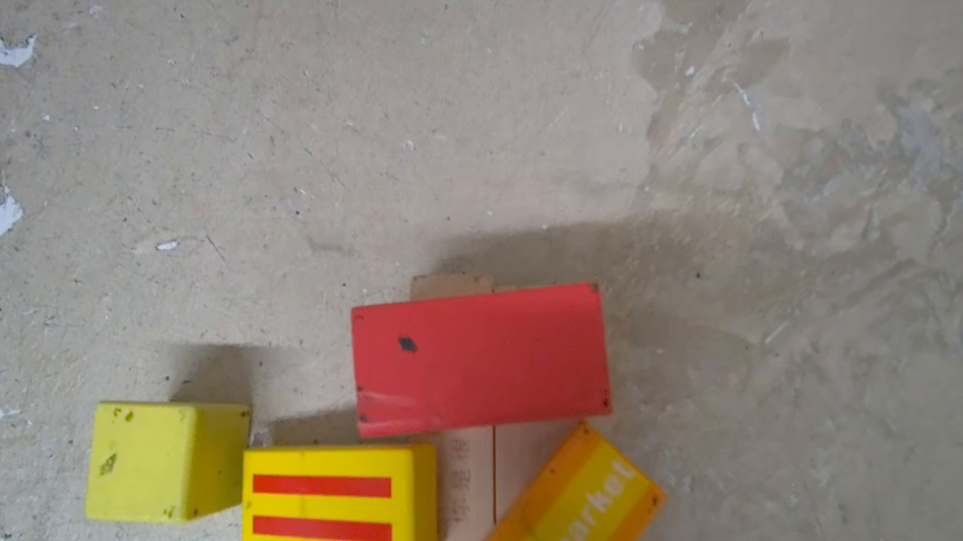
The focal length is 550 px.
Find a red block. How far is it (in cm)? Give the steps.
Position in the image: (500, 358)
Opposite edges: (355, 373), (605, 348)
Size in the image = sqrt((605 - 355)**2 + (373 - 348)**2) = 251 px
True size ~ 6.0 cm
Depth = focal length * true size / size in the image = 550 * 6.0 / 251 = 13.1 cm
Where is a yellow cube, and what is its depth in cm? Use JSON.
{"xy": [164, 450], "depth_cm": 14.7}
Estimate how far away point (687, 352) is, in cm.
16.9
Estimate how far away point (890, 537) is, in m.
0.16
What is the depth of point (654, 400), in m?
0.17
